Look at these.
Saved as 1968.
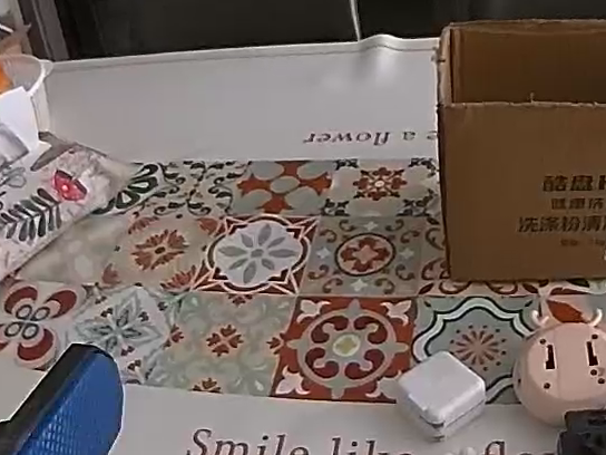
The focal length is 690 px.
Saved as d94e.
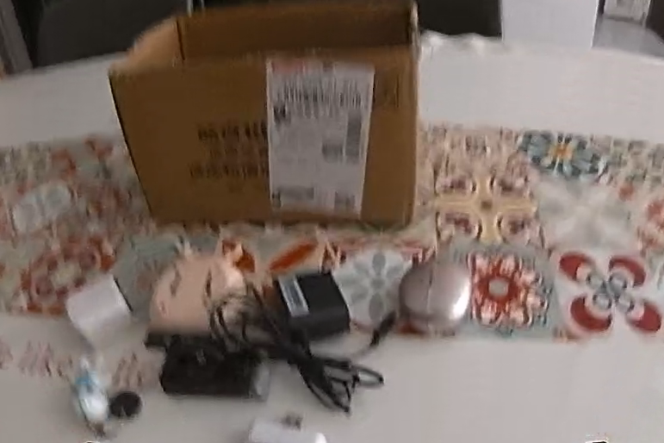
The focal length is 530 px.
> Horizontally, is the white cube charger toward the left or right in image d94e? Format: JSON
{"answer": "left"}
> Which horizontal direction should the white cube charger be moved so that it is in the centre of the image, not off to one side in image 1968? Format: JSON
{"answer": "left"}
